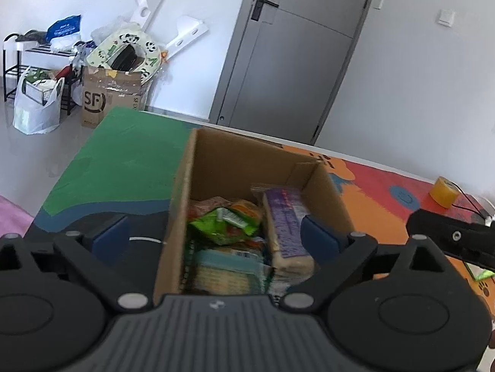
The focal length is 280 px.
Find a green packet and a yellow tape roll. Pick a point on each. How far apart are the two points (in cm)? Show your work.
Green packet: pixel (222, 225), depth: about 22.8 cm
Yellow tape roll: pixel (443, 191), depth: about 54.3 cm
Gap in the image plane: about 57.2 cm
Depth gap = 54.3 - 22.8 = 31.5 cm
Distance = sqrt(gap in the image plane^2 + depth gap^2) = sqrt(57.2^2 + 31.5^2) = 65.3 cm
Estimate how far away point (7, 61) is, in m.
1.629
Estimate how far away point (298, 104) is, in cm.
204.4
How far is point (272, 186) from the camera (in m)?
0.330
